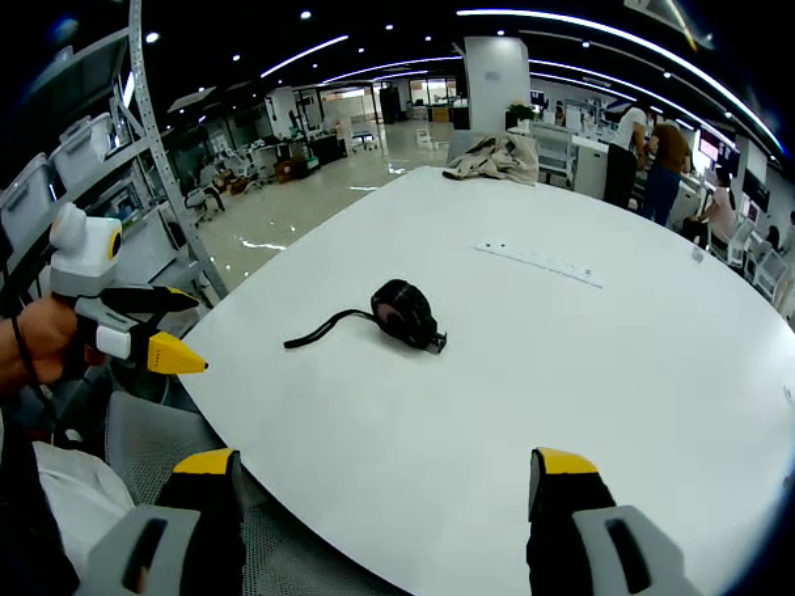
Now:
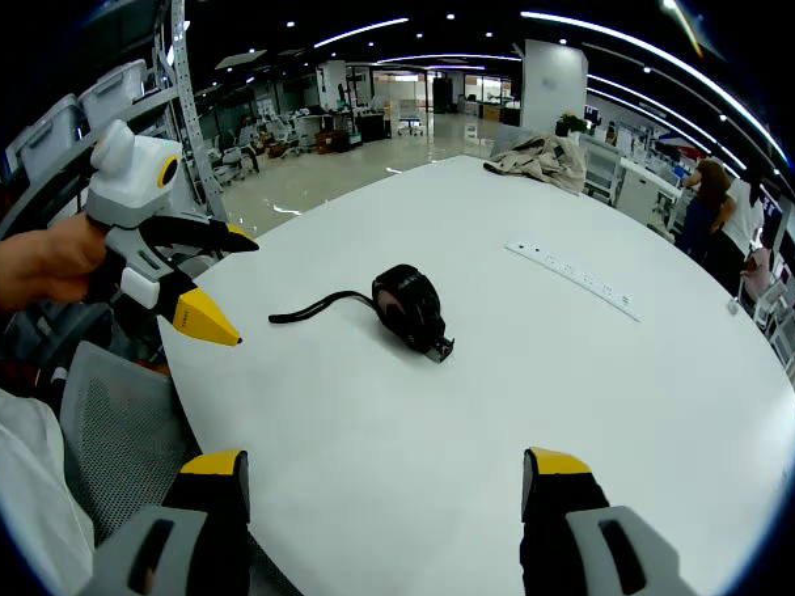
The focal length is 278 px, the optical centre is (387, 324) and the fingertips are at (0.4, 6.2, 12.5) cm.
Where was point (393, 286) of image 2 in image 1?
[390, 298]
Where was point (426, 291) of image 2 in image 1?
[417, 298]
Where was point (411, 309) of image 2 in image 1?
[409, 315]
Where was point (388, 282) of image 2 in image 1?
[385, 296]
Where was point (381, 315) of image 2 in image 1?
[382, 324]
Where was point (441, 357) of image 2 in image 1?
[439, 349]
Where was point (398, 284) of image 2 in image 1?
[394, 296]
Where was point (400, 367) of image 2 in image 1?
[405, 365]
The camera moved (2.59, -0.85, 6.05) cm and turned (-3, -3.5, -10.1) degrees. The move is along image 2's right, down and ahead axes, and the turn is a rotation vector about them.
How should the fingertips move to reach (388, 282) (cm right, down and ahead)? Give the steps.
In image 1: (385, 296)
Lens distortion: small
Without the rotation = (385, 296) rotated by (3, 3.5, 10.1) degrees = (408, 283)
Parallax in x = 408 - 388 = 20 px
Pixels from centre = 408 - 387 = 21 px
Depth = (focal length * move right - pixels from centre * move ahead) / parallax = (278 * 2.59 - 21 * 6.05) / 20 = (720.02 - 127.05) / 20 = 592.97 / 20 = 29.6 cm
Right of the camera = (x - centre x) * depth / focal length = (388 - 387) * 29.6 / 278 = 0.1 cm
Down from the camera = (y - centre y) * depth / focal length = (282 - 324) * 29.6 / 278 = -4.5 cm
From the fingertips = (right, down, depth) - fingertips = (0.1, -4.5, 29.6) - (0.4, 6.2, 12.5) = (-0.3, -10.7, 17.1) cm
Would the fingertips close on that exact spot? no
